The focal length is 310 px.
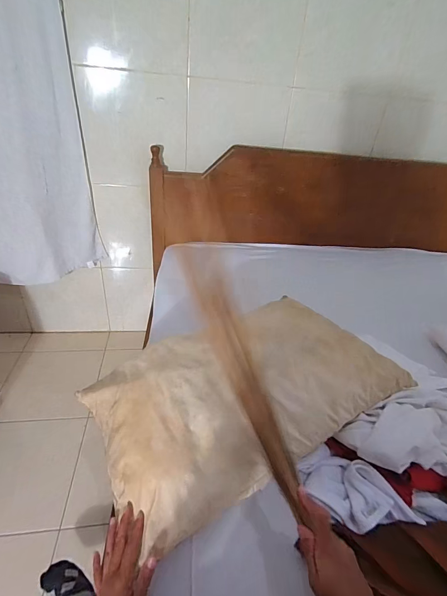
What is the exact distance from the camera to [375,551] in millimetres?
510

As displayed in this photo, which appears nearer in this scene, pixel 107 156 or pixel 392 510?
pixel 392 510

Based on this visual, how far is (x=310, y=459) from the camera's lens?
2.065ft

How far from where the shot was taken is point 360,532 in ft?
1.729

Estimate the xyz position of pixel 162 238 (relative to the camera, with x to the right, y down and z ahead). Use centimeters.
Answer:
(-27.6, -26.8, 141.6)

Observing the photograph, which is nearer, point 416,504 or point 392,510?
point 392,510

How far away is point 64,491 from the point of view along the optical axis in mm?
1106

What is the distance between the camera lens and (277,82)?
48.66 inches

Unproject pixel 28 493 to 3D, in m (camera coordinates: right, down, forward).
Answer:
(-0.684, 0.684, 1.097)

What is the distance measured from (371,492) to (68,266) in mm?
1419

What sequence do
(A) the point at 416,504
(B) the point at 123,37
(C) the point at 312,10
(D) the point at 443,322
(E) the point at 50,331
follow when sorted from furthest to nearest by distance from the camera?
(E) the point at 50,331
(C) the point at 312,10
(B) the point at 123,37
(D) the point at 443,322
(A) the point at 416,504

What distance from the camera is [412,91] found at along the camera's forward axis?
4.342ft

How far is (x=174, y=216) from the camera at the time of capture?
1.381 metres

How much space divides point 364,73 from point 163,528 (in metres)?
1.639

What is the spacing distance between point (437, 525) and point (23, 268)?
1.665m

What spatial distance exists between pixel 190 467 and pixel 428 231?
1481mm

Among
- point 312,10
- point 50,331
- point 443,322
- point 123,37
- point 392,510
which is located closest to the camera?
point 392,510

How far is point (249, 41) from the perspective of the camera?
1.151 meters

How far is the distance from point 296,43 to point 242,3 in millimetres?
232

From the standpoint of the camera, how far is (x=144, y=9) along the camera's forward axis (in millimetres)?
1060

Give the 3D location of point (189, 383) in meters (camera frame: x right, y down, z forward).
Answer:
(-0.066, 0.166, 0.607)

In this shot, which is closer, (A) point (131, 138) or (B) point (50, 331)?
(A) point (131, 138)

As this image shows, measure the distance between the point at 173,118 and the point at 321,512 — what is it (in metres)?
1.364
